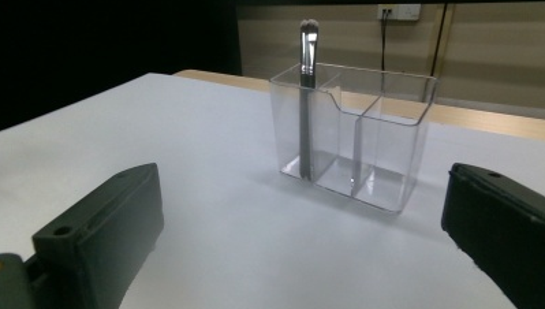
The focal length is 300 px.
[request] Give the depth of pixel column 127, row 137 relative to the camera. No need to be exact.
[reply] 42 centimeters.
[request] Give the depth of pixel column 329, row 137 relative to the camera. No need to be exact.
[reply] 25 centimeters.
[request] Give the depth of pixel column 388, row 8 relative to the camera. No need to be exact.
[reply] 127 centimeters.
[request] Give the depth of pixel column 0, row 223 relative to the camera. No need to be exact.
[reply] 29 centimeters.
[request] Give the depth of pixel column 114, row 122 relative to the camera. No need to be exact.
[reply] 46 centimeters.
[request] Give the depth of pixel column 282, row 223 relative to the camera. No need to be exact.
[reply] 25 centimeters.
